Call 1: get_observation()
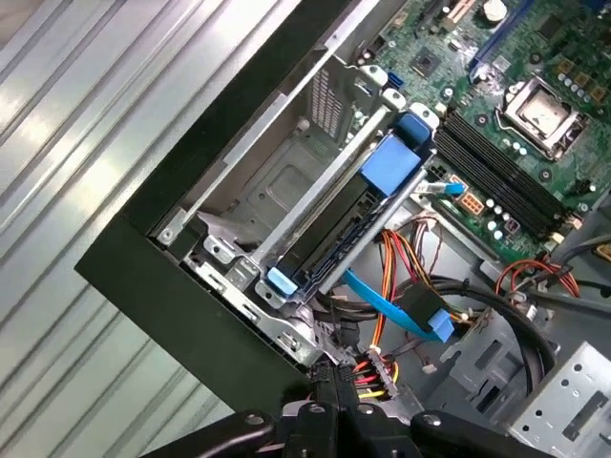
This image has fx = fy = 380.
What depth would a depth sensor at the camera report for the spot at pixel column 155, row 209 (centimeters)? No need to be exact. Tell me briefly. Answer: 18 cm from the camera.
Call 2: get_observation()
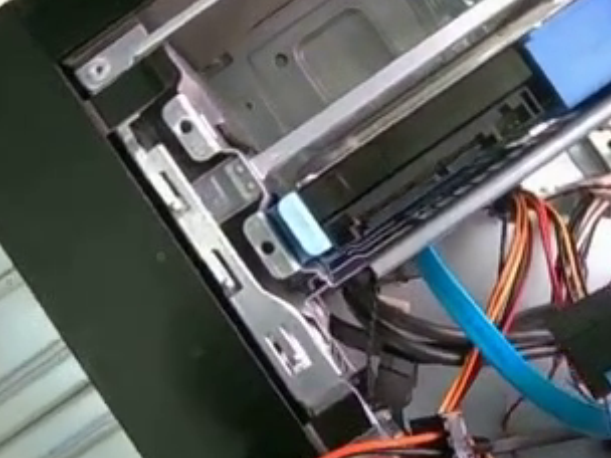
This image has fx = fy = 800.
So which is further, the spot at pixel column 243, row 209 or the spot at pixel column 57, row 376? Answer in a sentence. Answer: The spot at pixel column 57, row 376 is more distant.
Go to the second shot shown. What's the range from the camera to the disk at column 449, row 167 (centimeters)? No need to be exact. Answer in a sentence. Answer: It's roughly 20 cm from the lens.
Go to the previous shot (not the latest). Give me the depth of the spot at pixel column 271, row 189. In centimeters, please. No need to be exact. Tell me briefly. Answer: Roughly 36 cm.
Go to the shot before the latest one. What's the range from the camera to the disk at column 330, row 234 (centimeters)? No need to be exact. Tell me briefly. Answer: Around 20 cm.
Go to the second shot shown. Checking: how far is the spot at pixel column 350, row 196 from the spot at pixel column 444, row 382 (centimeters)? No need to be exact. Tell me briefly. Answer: About 17 cm apart.
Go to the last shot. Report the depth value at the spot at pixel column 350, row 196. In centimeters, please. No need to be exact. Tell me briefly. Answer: Around 20 cm.
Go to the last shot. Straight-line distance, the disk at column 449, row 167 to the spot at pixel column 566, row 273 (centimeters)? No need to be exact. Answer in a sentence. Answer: It comes to 10 cm.
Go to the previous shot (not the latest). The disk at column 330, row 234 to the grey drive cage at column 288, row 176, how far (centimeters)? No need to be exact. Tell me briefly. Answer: Somewhere around 17 cm.
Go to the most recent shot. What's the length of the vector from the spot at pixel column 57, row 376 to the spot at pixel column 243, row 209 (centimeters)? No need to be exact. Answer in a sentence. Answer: It comes to 20 cm.
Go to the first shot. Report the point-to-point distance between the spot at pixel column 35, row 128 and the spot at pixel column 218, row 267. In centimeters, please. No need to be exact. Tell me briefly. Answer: Around 30 cm, point to point.
